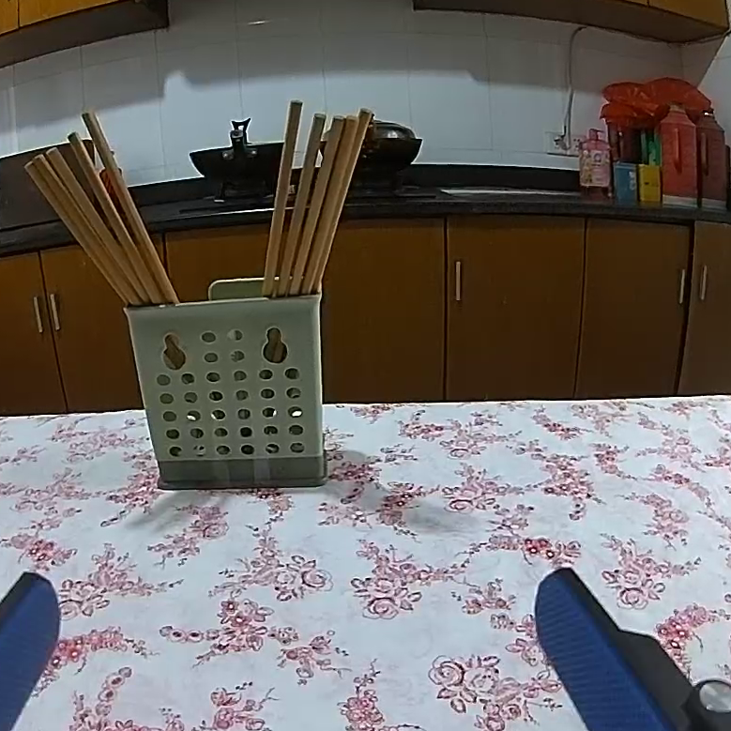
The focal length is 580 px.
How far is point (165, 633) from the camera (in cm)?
29.1
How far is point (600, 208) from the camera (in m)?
1.393
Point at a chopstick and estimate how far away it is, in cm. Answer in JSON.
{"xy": [282, 194], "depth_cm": 32.2}
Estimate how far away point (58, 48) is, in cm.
169.8
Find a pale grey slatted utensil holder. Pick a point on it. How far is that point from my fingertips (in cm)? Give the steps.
Where the fingertips would meet: at (303, 578), depth ≈ 12.9 cm
Pale grey slatted utensil holder: at (236, 418), depth ≈ 40.9 cm
Forward = object depth - fingertip depth = 40.9 - 12.9 = 28.0 cm
Right of the fingertips ≈ -4.6 cm
Down from the fingertips ≈ -3.7 cm
Total distance = sqrt(forward^2 + right^2 + down^2) = sqrt(28.0^2 + (-4.6)^2 + (-3.7)^2) = 28.6 cm
